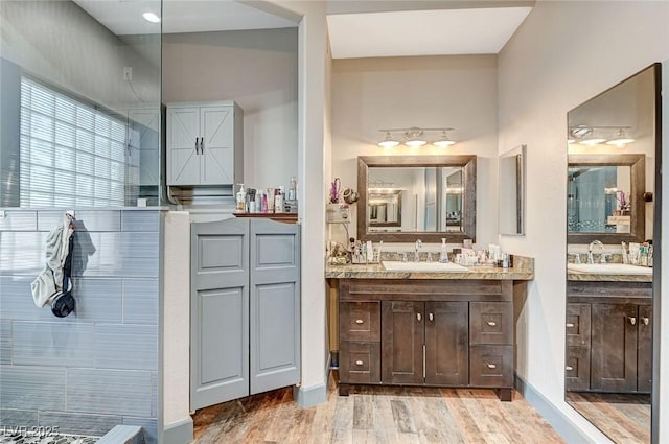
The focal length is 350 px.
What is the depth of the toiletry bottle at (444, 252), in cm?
318.8
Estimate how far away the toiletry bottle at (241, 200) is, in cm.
302.3
